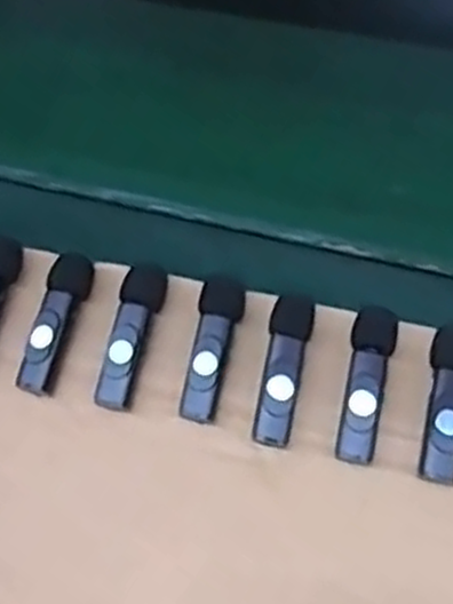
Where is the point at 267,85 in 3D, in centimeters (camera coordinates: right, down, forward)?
(2.5, -13.3, 52.8)

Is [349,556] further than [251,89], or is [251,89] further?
[251,89]

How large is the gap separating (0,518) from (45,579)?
1.23 inches

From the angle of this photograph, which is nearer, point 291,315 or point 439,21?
point 291,315

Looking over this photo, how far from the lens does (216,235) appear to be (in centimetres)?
47.1

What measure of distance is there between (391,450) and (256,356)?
0.07 m

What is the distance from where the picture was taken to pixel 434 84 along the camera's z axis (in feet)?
1.80

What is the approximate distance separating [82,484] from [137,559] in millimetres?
38

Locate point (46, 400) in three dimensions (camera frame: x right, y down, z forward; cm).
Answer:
(-7.8, 4.2, 39.1)

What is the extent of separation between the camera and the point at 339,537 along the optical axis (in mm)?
361

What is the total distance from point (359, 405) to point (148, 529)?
0.10 metres

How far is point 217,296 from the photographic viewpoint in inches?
15.39

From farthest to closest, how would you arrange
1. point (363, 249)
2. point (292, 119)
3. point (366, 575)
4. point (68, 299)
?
point (292, 119) → point (363, 249) → point (68, 299) → point (366, 575)

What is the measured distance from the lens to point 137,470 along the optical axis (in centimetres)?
37.9

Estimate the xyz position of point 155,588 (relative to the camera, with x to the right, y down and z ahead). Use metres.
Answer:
(-0.028, 0.111, 0.362)

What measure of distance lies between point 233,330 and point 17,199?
178mm

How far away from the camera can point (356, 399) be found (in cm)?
36.6

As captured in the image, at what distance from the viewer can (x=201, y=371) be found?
0.38 m

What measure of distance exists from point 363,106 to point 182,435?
0.26 meters

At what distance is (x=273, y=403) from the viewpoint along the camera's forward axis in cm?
36.8

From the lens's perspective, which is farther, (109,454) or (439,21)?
(439,21)

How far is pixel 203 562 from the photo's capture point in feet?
1.20

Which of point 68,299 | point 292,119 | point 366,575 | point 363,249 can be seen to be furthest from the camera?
point 292,119
